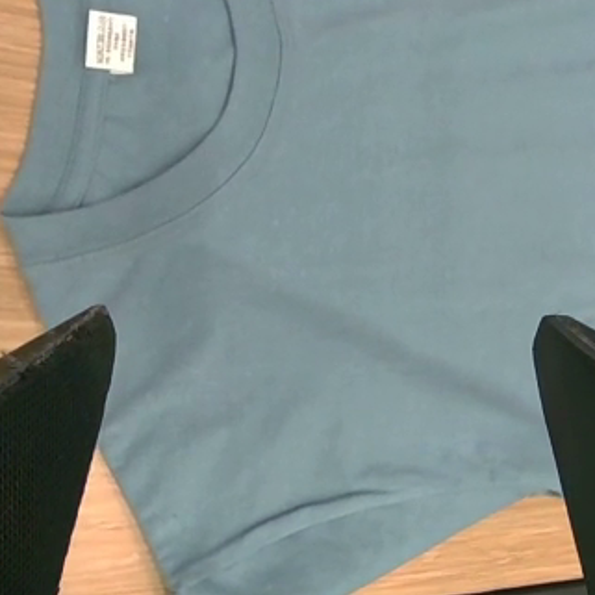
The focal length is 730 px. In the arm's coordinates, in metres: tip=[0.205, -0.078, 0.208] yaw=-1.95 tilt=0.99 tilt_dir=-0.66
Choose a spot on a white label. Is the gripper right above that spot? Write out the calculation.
White label: pixel (112, 32)
Where the gripper would land: (159, 299)
Offset right in the image ≈ -0.024 m
Offset up in the image ≈ 0.120 m
Image right, in the arm's axes = (cos(yaw), sin(yaw)) = (cos(-1.95), sin(-1.95)) = (-0.370, -0.929)
Image up, in the arm's axes = (-sin(yaw), cos(yaw)) = (0.929, -0.370)
Move = offset right · image right + offset up · image up = -0.024 · (-0.370, -0.929) + 0.120 · (0.929, -0.370) = (0.120, -0.022) m
Goal = tip + move = (0.205, -0.078) + (0.120, -0.022) = (0.325, -0.100) m
Distance to move = √(0.120² + (-0.022)²) = 0.122 m
Lined up (within 0.02 m)? 0.122 ≥ 0.02, so no
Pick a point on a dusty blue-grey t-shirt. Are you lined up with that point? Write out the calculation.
Dusty blue-grey t-shirt: pixel (499, 56)
Where the gripper would land: (159, 299)
Offset right in the image ≈ 0.185 m
Offset up in the image ≈ 0.135 m
Image right, in the arm's axes = (cos(yaw), sin(yaw)) = (cos(-1.95), sin(-1.95)) = (-0.370, -0.929)
Image up, in the arm's axes = (-sin(yaw), cos(yaw)) = (0.929, -0.370)
Move = offset right · image right + offset up · image up = 0.185 · (-0.370, -0.929) + 0.135 · (0.929, -0.370) = (0.057, -0.222) m
Goal = tip + move = (0.205, -0.078) + (0.057, -0.222) = (0.262, -0.300) m
Distance to move = √(0.057² + (-0.222)²) = 0.229 m
Lined up (within 0.02 m)? 0.229 ≥ 0.02, so no
